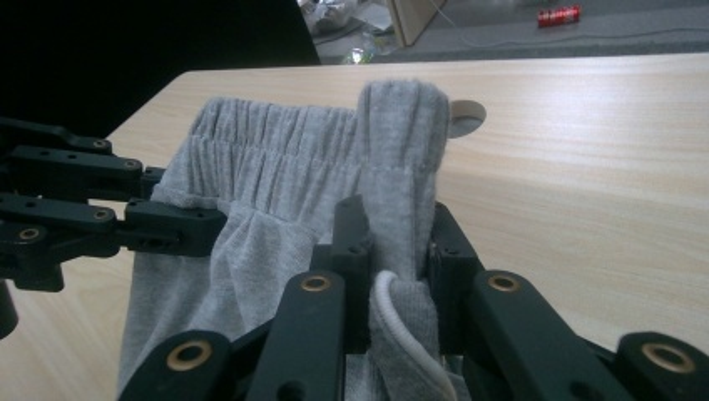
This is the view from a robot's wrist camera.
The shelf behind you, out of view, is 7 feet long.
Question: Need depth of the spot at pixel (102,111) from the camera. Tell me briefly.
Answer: 0.953 metres or so.

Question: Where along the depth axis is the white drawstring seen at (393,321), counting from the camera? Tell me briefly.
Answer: Roughly 0.078 metres from the viewpoint.

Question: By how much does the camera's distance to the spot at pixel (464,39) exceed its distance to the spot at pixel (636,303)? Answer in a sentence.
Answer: My estimate is 1.441 metres.

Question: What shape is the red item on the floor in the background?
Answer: A cylinder

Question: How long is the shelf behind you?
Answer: The shelf behind me is 7 feet long.

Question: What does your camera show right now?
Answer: Two black grippers are holding a grey garment with a gathered waistband above a light wooden table.

